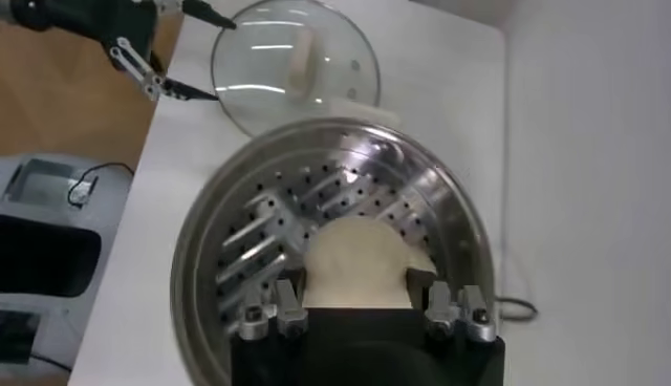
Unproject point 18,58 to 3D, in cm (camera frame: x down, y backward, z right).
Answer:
(-47.9, -120.4, -113.1)

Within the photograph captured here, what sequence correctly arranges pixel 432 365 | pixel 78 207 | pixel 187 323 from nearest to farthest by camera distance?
pixel 432 365 → pixel 187 323 → pixel 78 207

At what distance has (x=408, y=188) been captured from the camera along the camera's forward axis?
39.1cm

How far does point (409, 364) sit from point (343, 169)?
287 millimetres

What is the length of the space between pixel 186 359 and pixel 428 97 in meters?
0.545

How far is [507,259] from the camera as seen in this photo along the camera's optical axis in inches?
22.52

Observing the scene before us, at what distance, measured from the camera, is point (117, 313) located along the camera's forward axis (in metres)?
0.451

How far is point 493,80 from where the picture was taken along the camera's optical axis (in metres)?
0.659

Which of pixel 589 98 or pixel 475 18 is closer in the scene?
pixel 589 98

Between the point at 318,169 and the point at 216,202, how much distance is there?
118mm

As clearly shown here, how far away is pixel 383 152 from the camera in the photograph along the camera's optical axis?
37.0 cm

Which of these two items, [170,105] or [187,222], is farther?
[170,105]

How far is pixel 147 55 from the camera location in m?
0.363

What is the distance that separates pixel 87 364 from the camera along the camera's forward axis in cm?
43.2

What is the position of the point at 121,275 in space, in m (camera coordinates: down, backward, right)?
(0.110, -0.463, -0.297)

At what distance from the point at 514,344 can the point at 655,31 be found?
0.452 m

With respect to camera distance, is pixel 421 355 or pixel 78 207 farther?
pixel 78 207

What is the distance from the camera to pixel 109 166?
99.1 centimetres

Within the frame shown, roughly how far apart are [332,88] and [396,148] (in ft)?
0.883

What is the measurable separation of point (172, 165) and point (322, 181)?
0.260 metres

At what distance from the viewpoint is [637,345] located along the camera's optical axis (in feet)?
1.170

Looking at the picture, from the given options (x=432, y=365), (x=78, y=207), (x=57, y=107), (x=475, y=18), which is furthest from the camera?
(x=57, y=107)

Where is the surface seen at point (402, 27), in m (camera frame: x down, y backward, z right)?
(-0.313, -0.642, 0.118)
